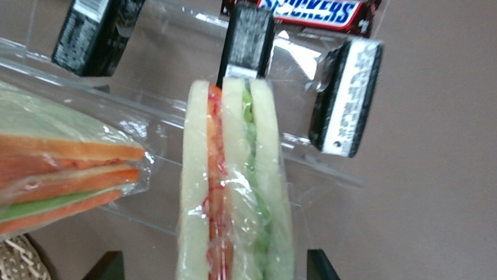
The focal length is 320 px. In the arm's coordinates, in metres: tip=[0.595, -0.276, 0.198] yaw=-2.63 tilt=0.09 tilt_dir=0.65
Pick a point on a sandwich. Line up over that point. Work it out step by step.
Sandwich: pixel (234, 227)
Going straight down, the gripper lands at: (218, 253)
Offset right in the picture ≈ 0.011 m
Offset up in the picture ≈ 0.021 m
Picture right, in the arm's axes = (cos(yaw), sin(yaw)) = (cos(-2.63), sin(-2.63)) = (-0.872, -0.490)
Picture up, in the arm's axes = (-sin(yaw), cos(yaw)) = (0.490, -0.872)
Move = offset right × picture right + offset up × picture up = 0.011 × (-0.872, -0.490) + 0.021 × (0.490, -0.872) = (0.001, -0.024) m
Goal = tip + move = (0.595, -0.276) + (0.001, -0.024) = (0.596, -0.300) m
Length of the move = √(0.001² + (-0.024)²) = 0.024 m
Already lined up (within 0.02 m)? 0.024 ≥ 0.02, so no
